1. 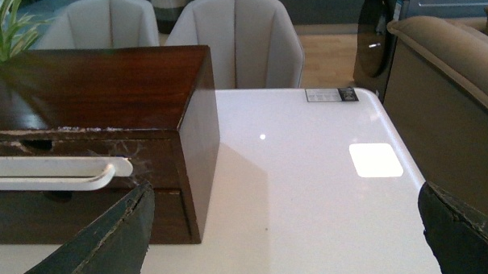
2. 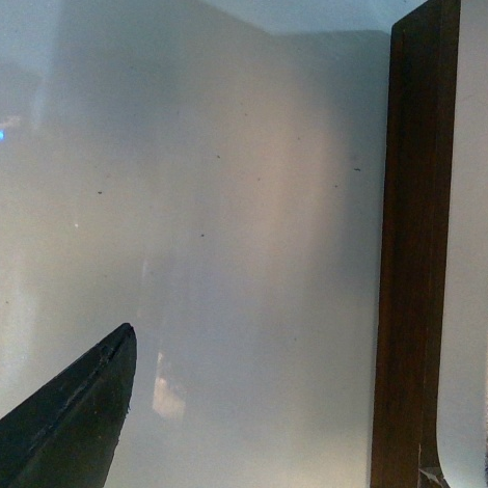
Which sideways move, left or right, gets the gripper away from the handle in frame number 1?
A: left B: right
B
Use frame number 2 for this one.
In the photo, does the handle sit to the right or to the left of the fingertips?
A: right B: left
A
